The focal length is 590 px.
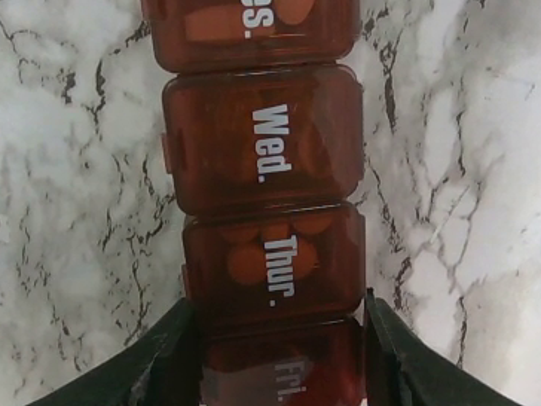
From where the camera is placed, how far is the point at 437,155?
0.15 metres

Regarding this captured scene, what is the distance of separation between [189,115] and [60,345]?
77mm

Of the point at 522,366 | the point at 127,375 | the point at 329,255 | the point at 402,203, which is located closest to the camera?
the point at 127,375

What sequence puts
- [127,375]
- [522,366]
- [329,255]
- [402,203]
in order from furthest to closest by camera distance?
[522,366]
[402,203]
[329,255]
[127,375]

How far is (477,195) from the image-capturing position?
15.4 cm

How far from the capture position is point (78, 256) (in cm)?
14.5

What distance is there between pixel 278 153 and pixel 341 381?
5.9cm

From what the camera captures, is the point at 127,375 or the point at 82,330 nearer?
the point at 127,375

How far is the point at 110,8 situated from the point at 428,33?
2.84 inches

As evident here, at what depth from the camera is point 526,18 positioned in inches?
5.51

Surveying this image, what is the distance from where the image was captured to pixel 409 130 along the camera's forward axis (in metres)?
0.14

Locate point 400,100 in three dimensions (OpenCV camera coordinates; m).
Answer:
(0.032, -0.025, 0.143)

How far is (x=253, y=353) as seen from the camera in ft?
0.44

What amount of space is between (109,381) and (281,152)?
2.11 inches

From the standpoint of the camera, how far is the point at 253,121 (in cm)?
11.5

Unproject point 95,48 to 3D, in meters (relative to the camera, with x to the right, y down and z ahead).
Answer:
(-0.038, -0.033, 0.130)

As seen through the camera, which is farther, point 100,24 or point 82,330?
point 82,330

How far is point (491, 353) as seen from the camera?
171 millimetres

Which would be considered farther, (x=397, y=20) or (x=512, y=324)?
(x=512, y=324)

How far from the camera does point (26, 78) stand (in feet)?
0.43

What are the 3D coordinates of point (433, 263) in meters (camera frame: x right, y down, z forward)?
(0.045, 0.017, 0.159)

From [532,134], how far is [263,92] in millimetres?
79

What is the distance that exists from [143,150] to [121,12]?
30 millimetres
